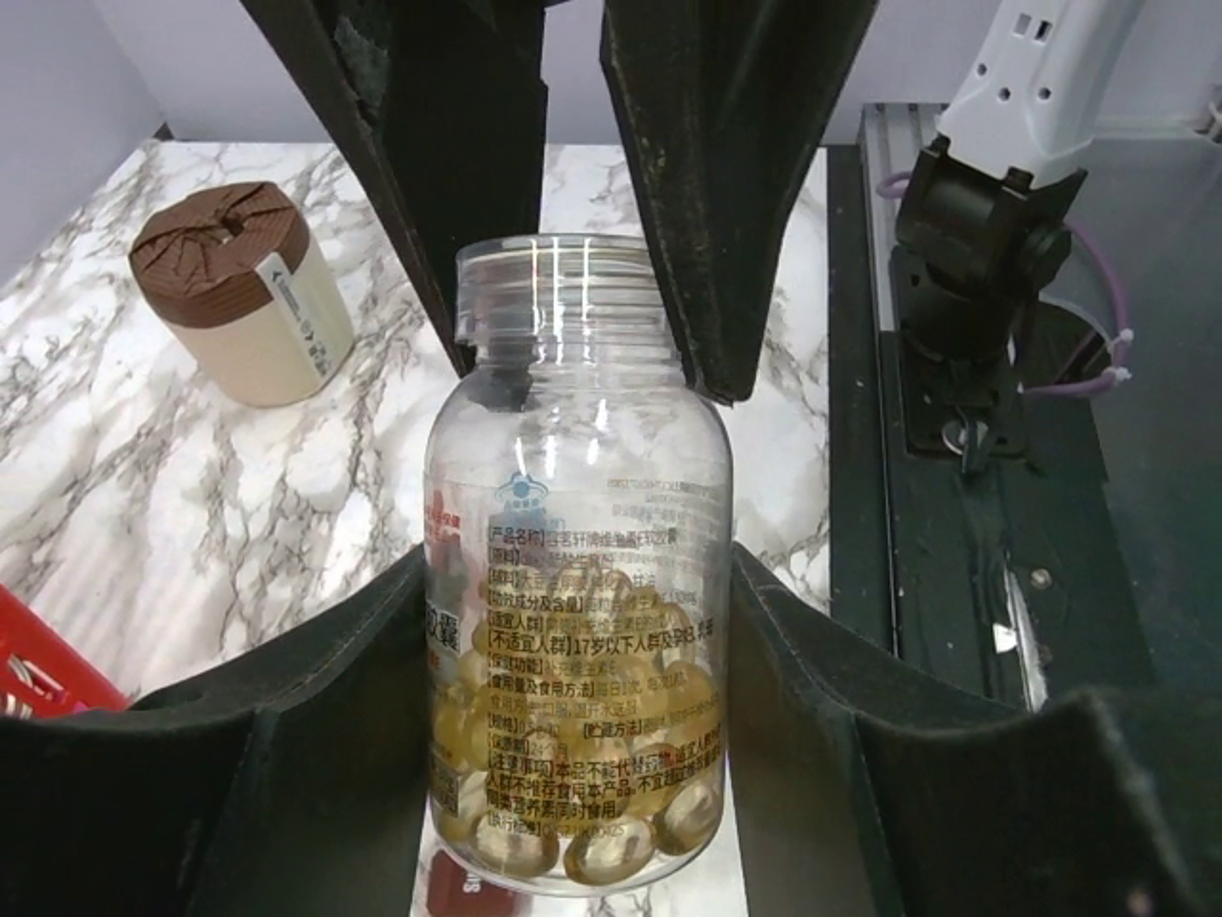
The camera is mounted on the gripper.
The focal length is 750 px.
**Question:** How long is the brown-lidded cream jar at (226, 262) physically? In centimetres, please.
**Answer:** 15.1 cm

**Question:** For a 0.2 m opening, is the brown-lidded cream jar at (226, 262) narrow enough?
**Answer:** Yep

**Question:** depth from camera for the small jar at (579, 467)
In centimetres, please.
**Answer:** 10.3 cm

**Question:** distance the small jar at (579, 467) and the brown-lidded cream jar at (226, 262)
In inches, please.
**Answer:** 17.5 in

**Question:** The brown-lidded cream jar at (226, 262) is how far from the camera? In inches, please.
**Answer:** 18.0 in

